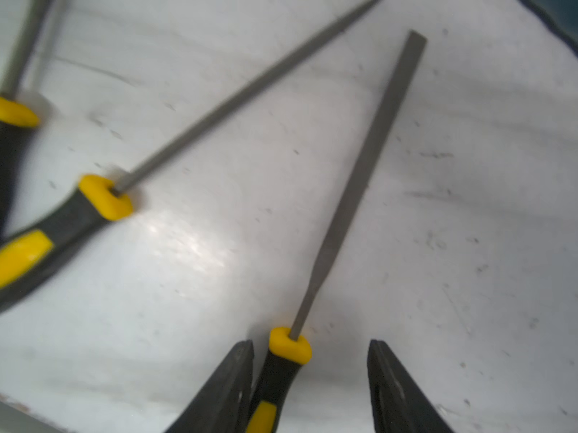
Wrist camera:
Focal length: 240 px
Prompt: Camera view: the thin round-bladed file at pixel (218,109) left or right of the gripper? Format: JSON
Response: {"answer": "left"}

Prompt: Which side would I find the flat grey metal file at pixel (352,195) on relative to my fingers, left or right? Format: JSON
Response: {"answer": "right"}

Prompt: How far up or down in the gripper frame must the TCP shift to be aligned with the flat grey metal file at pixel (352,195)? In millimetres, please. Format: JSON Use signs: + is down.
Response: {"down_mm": -52}

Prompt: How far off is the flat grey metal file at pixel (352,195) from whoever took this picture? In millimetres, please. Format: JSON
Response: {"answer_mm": 95}

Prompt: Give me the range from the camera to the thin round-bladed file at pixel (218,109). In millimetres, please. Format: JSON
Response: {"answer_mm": 88}

